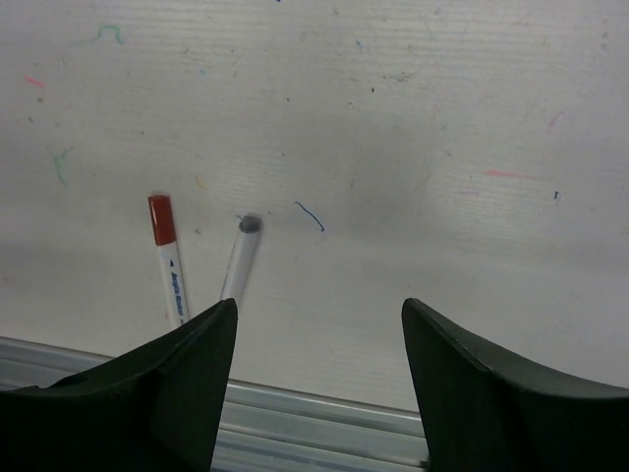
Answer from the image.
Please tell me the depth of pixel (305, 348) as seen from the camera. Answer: 0.265 m.
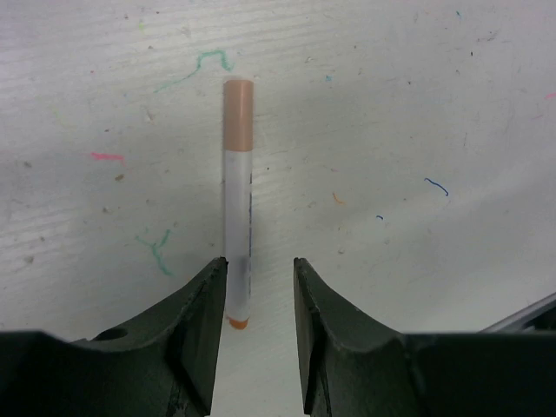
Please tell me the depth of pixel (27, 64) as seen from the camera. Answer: 0.124 m.
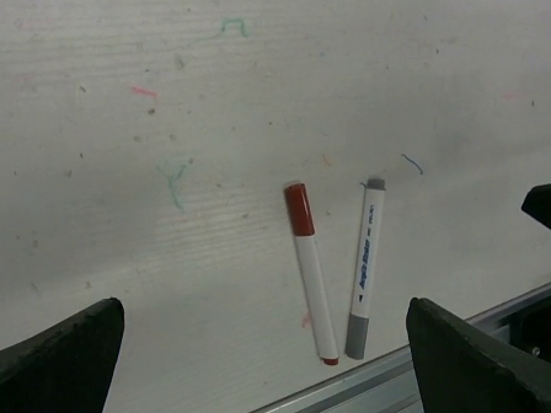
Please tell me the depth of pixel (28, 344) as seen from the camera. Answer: 0.106 m.
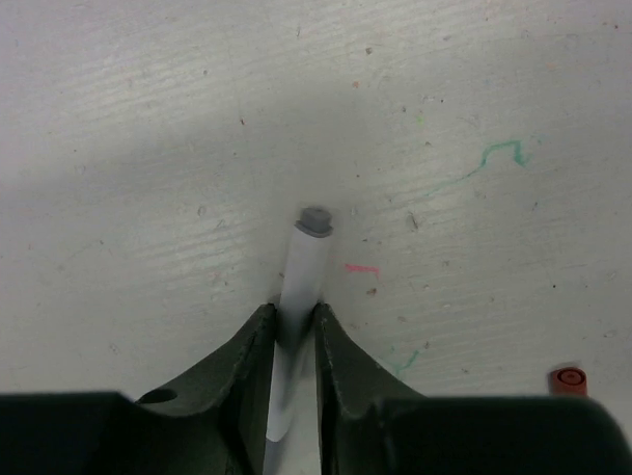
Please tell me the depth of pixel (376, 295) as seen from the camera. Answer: 0.147 m.
